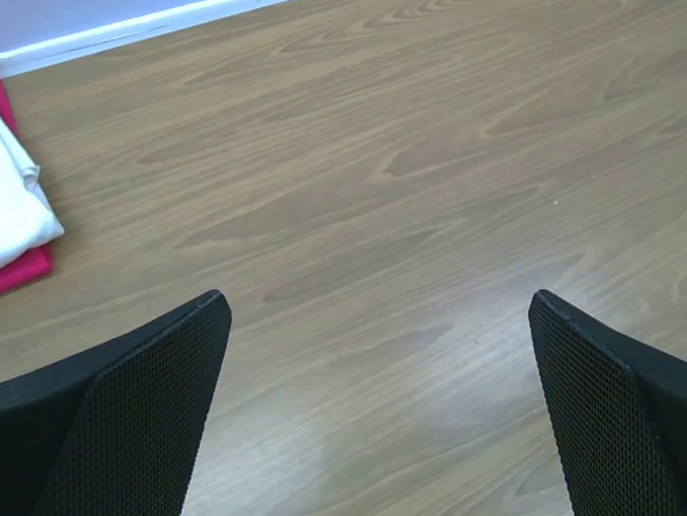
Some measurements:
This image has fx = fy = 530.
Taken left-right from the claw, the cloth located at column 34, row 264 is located 27.4 cm to the left.
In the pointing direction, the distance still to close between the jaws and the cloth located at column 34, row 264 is 16.2 cm.
